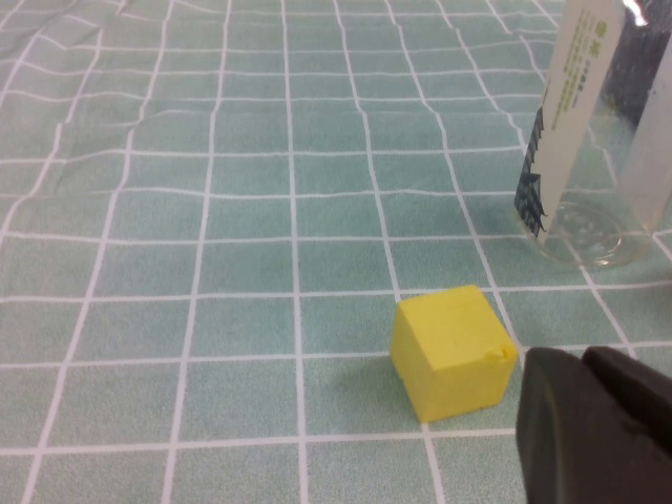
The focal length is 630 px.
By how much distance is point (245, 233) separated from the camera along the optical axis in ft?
1.080

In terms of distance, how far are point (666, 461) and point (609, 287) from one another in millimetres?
253

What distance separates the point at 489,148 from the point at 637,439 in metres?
0.336

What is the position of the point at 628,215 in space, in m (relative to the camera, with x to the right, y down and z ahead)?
(0.143, -0.022, 0.310)

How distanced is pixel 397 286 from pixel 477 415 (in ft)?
0.252

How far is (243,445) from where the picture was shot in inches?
9.36

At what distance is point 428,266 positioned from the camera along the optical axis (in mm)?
316

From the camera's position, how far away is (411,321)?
23.7 cm

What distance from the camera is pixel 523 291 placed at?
0.304m

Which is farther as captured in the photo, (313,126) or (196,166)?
(313,126)

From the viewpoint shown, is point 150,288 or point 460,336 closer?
point 460,336

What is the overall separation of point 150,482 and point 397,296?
135 millimetres

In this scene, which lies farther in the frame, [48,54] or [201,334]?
[48,54]

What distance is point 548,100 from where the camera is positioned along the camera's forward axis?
0.295 metres

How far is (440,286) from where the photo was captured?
305 mm

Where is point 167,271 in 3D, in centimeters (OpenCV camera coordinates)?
(-7.9, 0.5, 30.6)

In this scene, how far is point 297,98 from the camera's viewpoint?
1.448 feet
